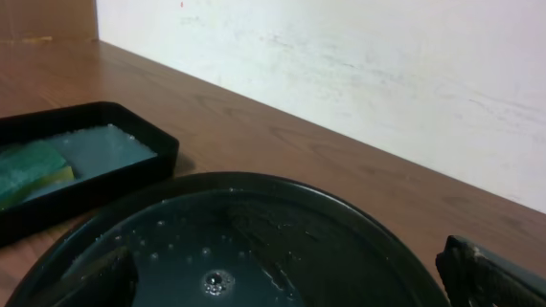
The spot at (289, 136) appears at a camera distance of 58 cm.
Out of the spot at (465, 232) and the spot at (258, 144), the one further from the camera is the spot at (258, 144).
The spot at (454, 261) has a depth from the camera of 9 cm.
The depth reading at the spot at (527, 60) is 44 cm.
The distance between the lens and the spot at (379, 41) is 53 cm.
